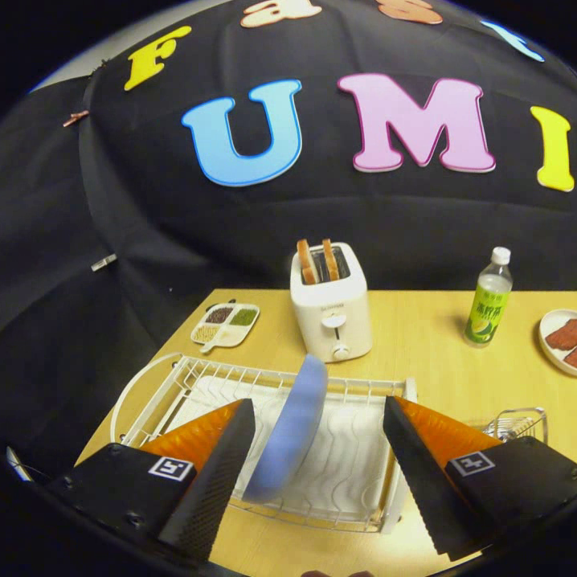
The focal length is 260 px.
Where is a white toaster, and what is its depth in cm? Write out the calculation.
Position in the image: (330, 302)
Edge pixels: (294, 310), (367, 295)
Span in pixels = sqrt((367 - 294)^2 + (310 - 295)^2) = 75 px
Real span ≈ 11.2 cm
Distance = focal length * real span / span in pixels = 260 * 11.2 / 75 = 38.8 cm
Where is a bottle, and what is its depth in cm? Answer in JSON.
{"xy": [494, 278], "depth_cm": 35.0}
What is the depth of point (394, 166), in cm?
49.1
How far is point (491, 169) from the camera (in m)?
0.45
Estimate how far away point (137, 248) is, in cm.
70.3
